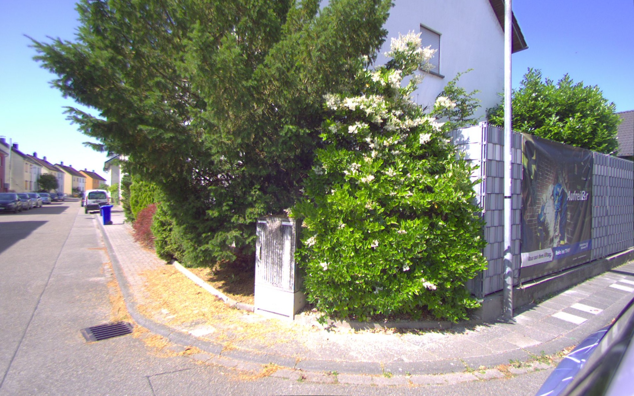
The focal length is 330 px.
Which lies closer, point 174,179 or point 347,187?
point 347,187

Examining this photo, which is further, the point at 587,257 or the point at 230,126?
the point at 587,257

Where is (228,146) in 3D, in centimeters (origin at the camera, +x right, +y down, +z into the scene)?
(-91, -50, 353)

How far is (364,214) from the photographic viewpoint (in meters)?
3.46

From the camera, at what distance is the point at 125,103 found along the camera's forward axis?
381cm

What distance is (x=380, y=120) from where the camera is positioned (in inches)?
149

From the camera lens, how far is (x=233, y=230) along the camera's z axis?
4223mm

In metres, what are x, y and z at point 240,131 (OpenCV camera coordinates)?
(-0.92, -0.77, 4.16)

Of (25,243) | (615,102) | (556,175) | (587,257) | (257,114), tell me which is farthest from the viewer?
(615,102)

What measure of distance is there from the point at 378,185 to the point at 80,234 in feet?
43.2

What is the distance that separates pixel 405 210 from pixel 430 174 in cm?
62

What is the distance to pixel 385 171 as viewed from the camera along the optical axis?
12.0ft

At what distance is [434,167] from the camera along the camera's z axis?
3930 millimetres

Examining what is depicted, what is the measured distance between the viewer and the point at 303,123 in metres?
4.44

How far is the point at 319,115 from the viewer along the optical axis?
431 centimetres

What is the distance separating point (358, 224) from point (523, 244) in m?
2.60

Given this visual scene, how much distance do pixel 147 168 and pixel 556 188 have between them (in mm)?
6108

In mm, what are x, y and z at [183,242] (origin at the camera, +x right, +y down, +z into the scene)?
(-1863, 661, 4715)

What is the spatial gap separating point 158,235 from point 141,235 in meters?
2.44

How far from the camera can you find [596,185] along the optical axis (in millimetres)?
6256

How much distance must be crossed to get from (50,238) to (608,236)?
1567 cm

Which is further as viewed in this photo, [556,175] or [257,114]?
[556,175]

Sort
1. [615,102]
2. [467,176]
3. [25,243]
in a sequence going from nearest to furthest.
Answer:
[467,176] → [25,243] → [615,102]
